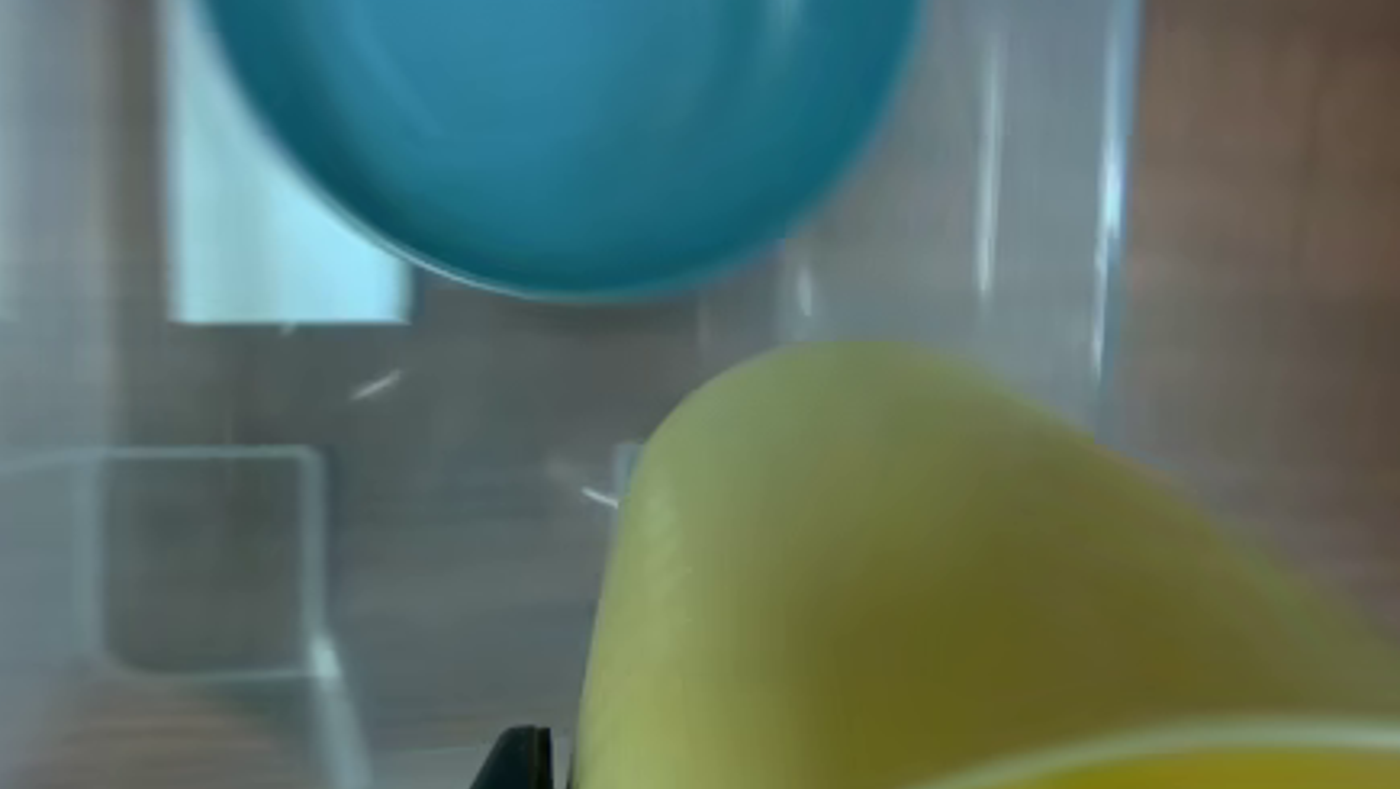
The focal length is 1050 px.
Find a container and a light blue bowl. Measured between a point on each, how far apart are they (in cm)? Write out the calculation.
Container: pixel (217, 552), depth ≈ 33.4 cm
Light blue bowl: pixel (561, 20), depth ≈ 32.1 cm
Offset across the image ≈ 19.9 cm
Depth offset = 33.4 - 32.1 = 1.3 cm
Distance = √(offset across the image² + depth offset²) = √(19.9² + 1.3²) = 19.9 cm
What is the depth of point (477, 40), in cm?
31.6
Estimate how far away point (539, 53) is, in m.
0.321
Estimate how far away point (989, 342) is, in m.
0.394
